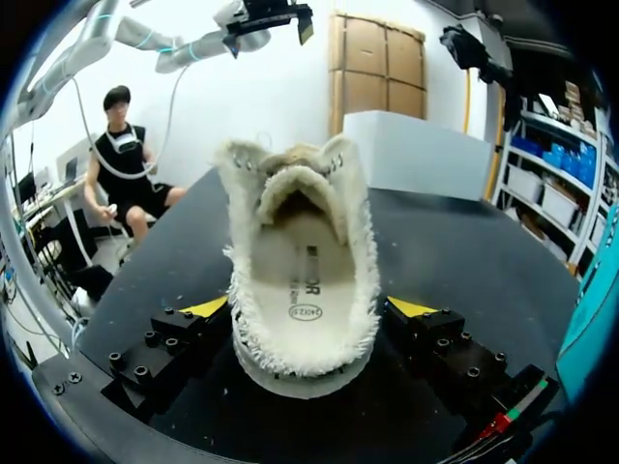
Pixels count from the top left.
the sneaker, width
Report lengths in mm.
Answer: 67 mm
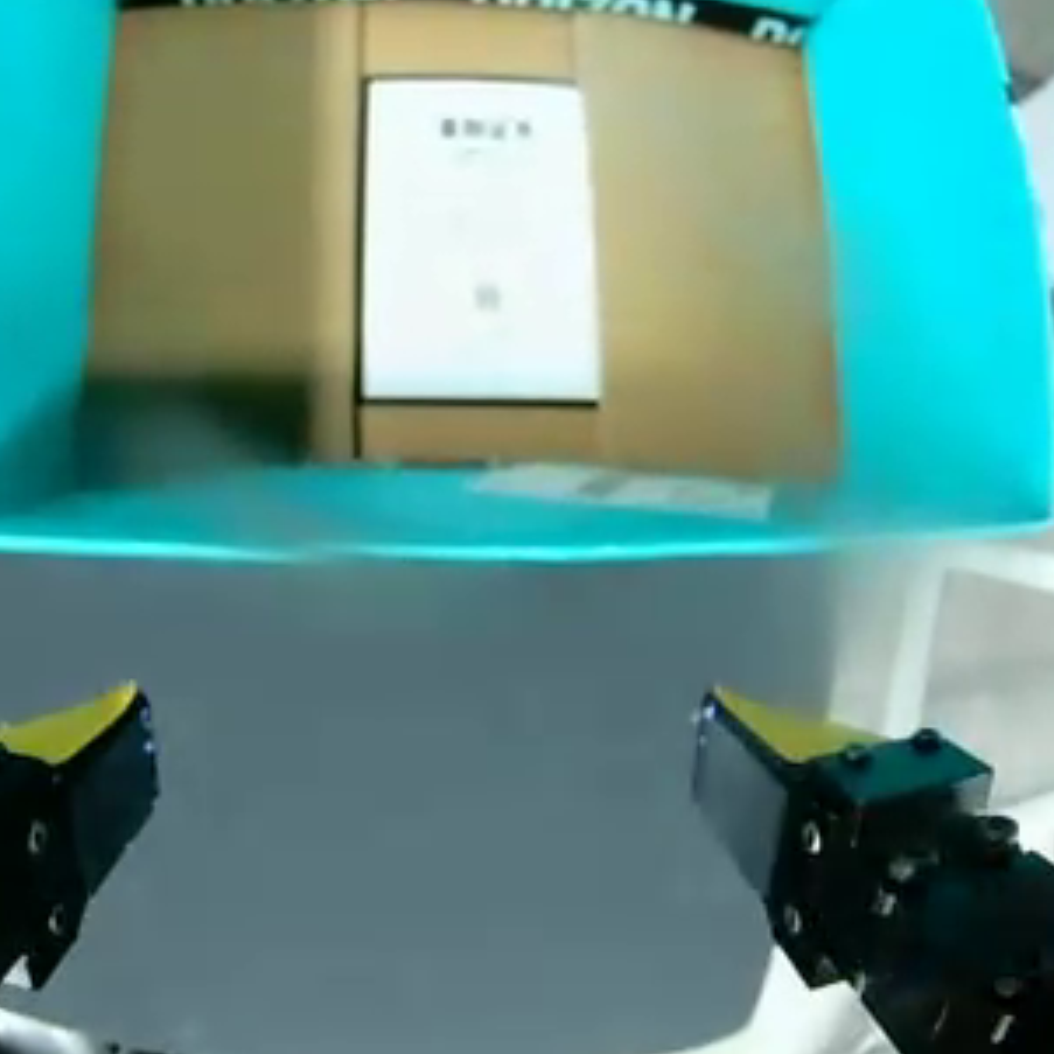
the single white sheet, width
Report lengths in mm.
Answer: 112 mm
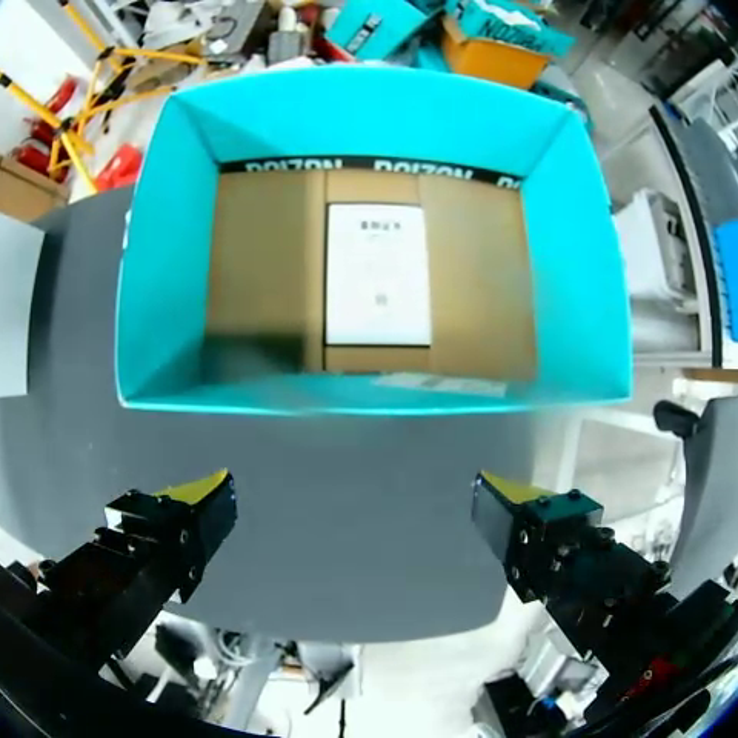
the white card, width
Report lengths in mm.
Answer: 111 mm
